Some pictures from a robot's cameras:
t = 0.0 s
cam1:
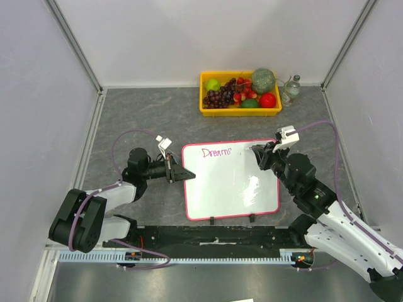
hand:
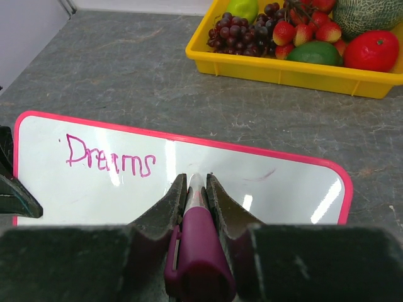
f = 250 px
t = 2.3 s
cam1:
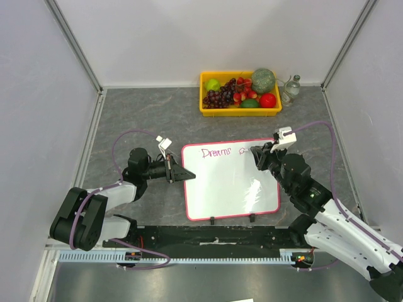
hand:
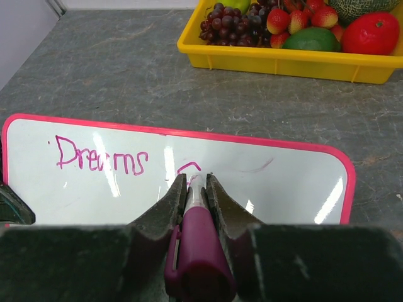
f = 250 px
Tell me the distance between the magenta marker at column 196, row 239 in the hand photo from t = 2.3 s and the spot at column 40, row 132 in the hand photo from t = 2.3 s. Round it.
10 in.

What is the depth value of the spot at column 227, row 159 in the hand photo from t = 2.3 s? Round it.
8 in.

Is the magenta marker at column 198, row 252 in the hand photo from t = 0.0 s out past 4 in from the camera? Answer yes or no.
No.

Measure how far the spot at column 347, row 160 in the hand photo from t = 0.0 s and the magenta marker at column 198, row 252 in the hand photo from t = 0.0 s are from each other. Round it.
15 in.

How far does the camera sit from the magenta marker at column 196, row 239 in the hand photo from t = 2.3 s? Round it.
3 in.

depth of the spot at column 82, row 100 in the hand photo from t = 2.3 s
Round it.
21 in.

